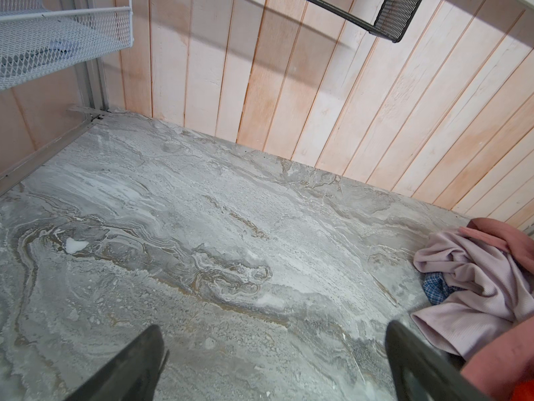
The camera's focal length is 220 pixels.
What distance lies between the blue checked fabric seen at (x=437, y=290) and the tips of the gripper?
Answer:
The blue checked fabric is 0.379 meters away.
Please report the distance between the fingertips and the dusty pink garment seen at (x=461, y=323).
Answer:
0.321 meters, roughly.
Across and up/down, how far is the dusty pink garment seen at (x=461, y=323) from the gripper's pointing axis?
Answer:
The alignment correction needed for the dusty pink garment seen at (x=461, y=323) in the gripper frame is 0.242 meters to the right and 0.166 meters down.
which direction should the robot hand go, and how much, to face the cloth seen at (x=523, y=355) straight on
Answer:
0.283 meters to the right and 0.166 meters down.
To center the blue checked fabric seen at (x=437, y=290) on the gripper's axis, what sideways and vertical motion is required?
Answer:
The gripper should go 0.263 meters to the right and 0.185 meters down.
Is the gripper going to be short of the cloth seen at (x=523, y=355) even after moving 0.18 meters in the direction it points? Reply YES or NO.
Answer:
NO.
